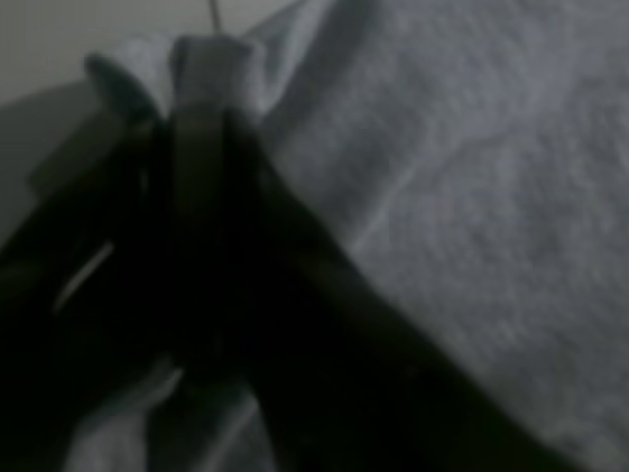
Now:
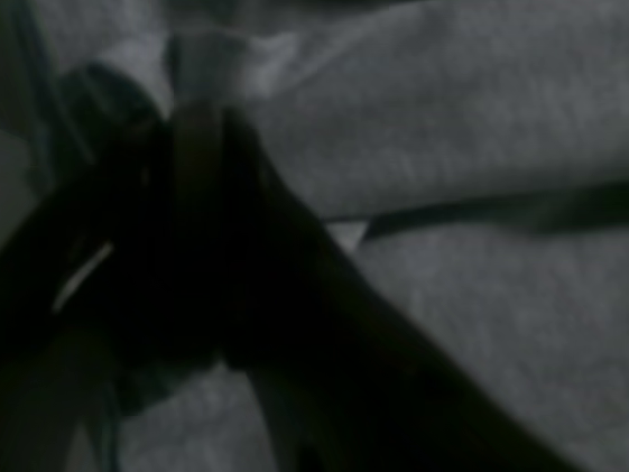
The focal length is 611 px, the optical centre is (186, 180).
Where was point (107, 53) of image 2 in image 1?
moved
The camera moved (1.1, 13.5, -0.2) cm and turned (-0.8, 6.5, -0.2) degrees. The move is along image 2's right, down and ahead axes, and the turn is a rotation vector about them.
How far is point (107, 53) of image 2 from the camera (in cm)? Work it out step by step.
Same point in image 1: it moved, so can't triangulate
Estimated depth ≈ 10.5 cm
